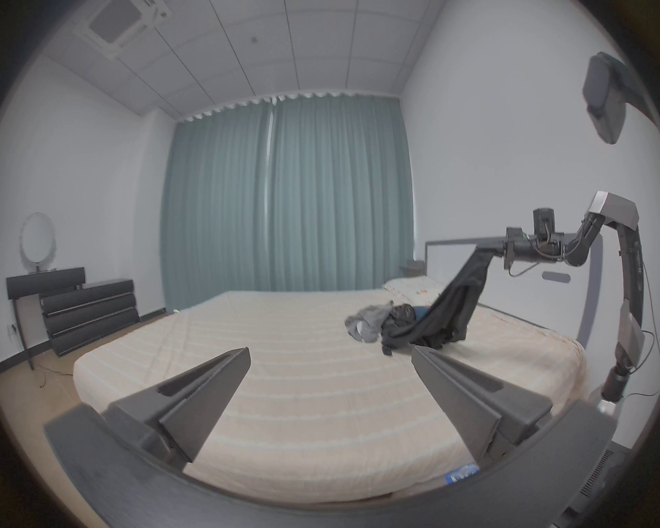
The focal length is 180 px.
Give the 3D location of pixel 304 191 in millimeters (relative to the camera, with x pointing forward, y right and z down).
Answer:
(1881, -273, -794)

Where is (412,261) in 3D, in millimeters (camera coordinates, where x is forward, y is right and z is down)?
(1926, 961, -30)

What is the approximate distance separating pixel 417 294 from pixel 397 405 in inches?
33.21

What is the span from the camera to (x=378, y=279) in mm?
1975

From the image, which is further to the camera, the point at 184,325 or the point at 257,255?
the point at 257,255

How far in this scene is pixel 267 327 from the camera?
0.842 metres

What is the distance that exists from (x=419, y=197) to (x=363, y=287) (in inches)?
46.62

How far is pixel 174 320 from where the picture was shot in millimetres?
804

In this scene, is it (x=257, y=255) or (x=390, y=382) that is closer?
(x=390, y=382)

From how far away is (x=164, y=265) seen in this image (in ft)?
6.270

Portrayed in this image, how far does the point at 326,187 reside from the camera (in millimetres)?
1881

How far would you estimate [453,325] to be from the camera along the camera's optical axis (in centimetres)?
48.8

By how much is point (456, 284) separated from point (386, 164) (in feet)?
6.351

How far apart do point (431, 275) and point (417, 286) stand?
409 millimetres

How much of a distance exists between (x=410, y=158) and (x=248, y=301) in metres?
2.306

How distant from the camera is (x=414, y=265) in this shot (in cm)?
181.9

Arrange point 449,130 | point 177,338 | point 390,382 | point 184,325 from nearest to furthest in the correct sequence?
point 390,382
point 177,338
point 184,325
point 449,130

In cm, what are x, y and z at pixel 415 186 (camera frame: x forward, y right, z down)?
(182.7, 99.1, -88.3)

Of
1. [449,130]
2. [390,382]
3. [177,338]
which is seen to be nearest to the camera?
[390,382]

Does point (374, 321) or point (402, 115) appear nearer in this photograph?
point (374, 321)

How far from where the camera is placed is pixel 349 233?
1923 mm

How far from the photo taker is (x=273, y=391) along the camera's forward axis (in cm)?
41.6

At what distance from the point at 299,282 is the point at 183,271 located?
1.579m
